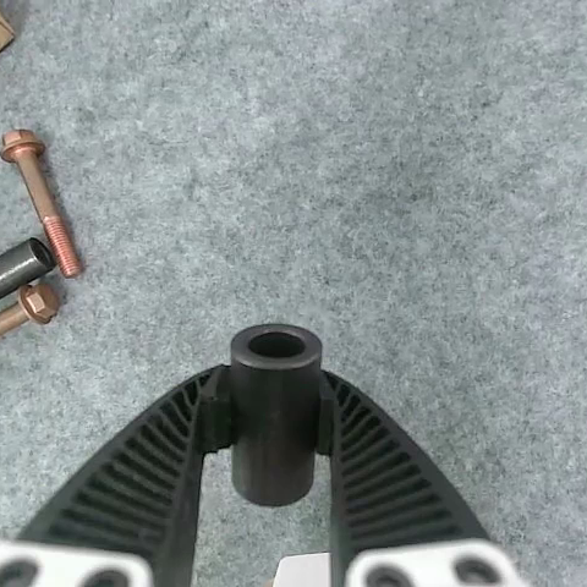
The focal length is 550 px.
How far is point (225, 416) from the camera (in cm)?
12.4
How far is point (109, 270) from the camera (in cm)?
26.7
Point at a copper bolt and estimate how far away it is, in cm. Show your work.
Pixel: (22, 147)
Opposite edges: (12, 131), (80, 261)
Apparent span = sqrt((80 - 12)^2 + (261 - 131)^2) = 147 px
Physical span ≈ 6.8 cm
Depth = focal length * physical span / apparent span = 550 * 6.8 / 147 = 25.4 cm
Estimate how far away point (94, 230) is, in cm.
26.9
